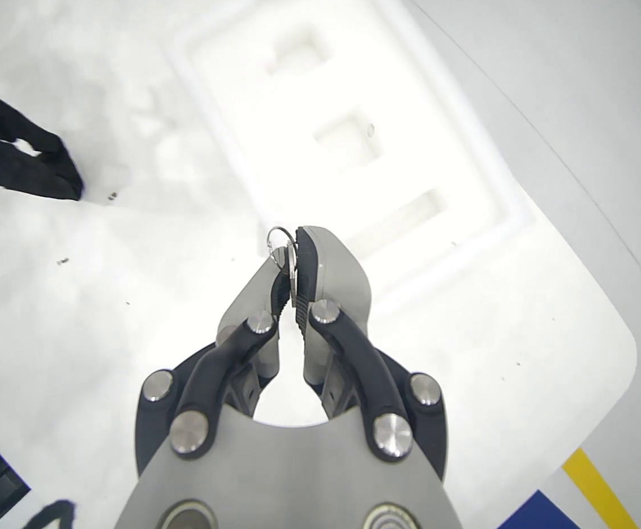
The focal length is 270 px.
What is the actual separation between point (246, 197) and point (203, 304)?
0.365 ft

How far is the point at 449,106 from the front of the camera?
23.2 cm

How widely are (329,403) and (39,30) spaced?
17.35 inches

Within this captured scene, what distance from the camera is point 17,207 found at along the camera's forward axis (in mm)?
229

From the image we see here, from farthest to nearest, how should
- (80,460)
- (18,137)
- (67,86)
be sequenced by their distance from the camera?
(80,460), (67,86), (18,137)

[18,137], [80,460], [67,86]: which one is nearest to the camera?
[18,137]

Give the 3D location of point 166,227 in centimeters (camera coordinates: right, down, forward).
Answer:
(-15.1, -3.6, 24.7)

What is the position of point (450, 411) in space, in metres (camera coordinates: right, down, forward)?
(0.131, 0.150, 0.284)

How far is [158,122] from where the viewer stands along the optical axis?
0.787ft

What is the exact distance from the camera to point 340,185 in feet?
0.757

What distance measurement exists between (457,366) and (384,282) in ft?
0.426

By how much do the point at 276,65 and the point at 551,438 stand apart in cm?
47.4

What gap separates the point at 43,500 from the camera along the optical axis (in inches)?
9.69

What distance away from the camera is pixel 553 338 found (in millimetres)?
290

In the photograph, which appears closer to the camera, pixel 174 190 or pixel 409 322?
pixel 174 190

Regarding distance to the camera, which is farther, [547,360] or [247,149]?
[547,360]

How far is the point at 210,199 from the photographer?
250 millimetres

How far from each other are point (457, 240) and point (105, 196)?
0.334 metres

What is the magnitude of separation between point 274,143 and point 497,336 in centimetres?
29.0

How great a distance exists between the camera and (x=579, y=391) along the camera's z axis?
11.66 inches

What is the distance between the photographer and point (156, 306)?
250 mm

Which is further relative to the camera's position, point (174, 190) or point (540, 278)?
point (540, 278)

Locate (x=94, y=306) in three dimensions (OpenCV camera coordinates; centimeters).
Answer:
(-22.2, 4.2, 24.4)
